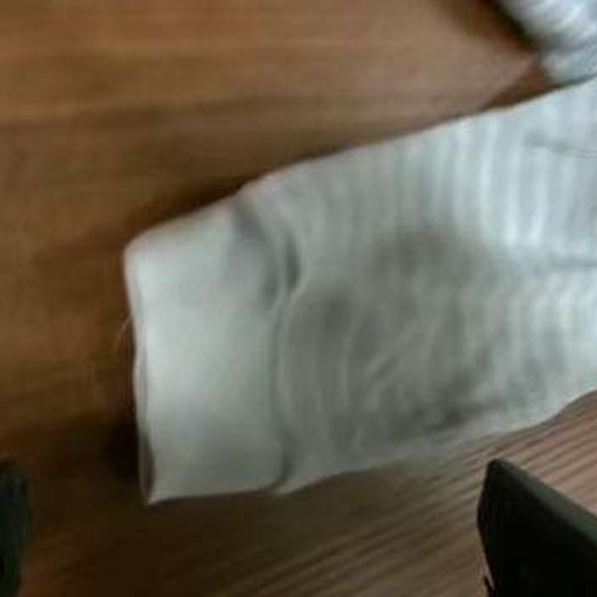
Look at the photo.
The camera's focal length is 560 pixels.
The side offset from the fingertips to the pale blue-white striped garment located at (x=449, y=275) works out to 2 inches right.
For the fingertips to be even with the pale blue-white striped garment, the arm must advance 3 inches.
